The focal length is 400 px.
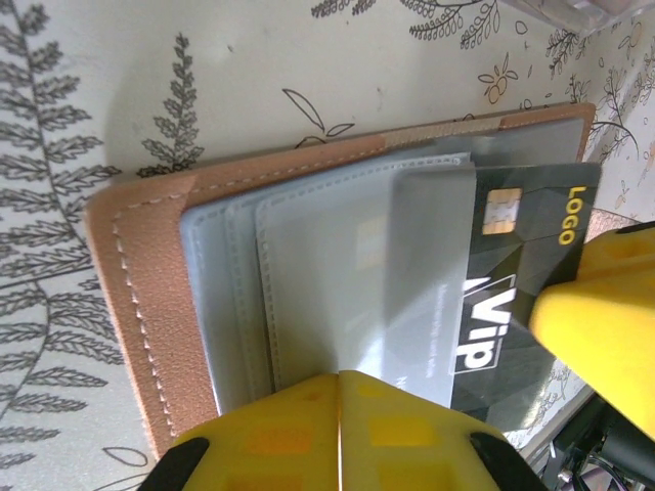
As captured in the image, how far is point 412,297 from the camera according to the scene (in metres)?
0.10

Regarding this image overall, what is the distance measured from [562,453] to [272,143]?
0.36 meters

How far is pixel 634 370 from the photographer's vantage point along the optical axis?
84 millimetres

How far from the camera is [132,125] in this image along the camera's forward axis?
0.06 meters

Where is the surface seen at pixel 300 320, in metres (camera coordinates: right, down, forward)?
(-0.006, 0.015, 0.081)

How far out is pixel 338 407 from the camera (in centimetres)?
7.4

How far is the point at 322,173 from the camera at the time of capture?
75mm

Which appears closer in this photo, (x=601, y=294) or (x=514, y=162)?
(x=601, y=294)

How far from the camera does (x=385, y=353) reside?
102 millimetres

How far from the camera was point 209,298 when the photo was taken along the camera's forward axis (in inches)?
2.65

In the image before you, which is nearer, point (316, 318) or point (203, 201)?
point (203, 201)

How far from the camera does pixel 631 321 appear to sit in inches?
3.32

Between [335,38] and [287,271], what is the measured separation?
0.04m

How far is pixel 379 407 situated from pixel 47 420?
0.183 ft

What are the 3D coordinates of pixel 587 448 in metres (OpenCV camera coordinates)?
(0.230, 0.181, 0.353)

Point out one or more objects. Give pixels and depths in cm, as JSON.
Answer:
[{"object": "holder", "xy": [138, 277], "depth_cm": 6.1}]

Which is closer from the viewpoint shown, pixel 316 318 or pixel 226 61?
pixel 226 61
